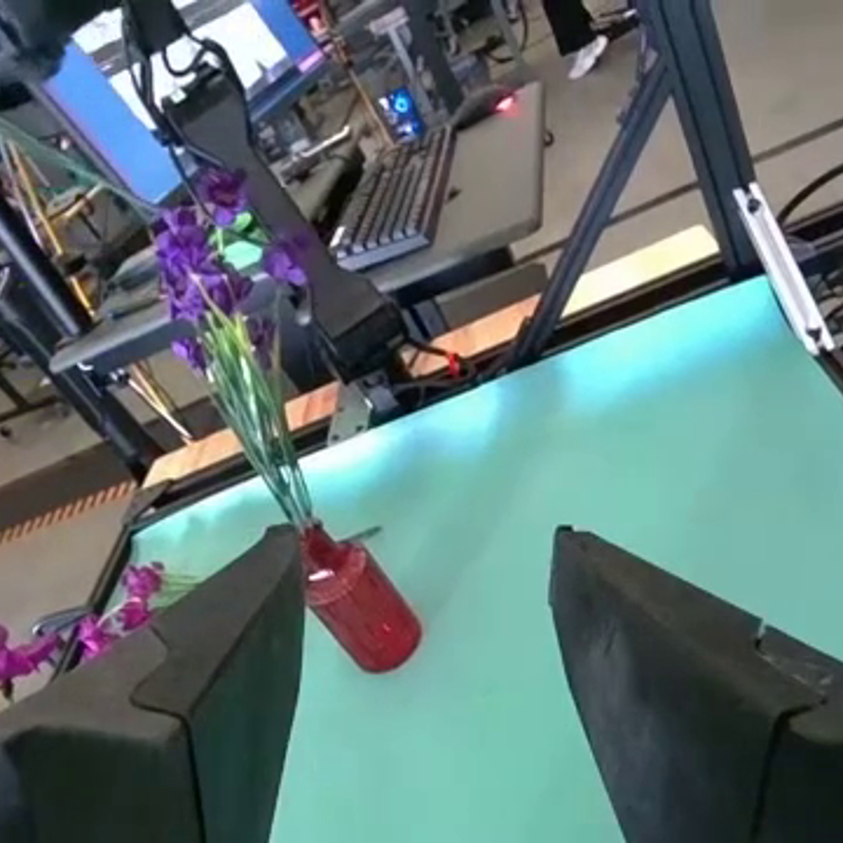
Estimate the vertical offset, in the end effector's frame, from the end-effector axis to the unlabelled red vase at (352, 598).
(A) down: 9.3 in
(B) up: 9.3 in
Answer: A
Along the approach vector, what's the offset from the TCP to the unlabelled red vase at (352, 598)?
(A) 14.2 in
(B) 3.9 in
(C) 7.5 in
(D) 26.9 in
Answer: A
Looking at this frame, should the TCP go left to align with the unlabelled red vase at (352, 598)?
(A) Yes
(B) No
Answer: A
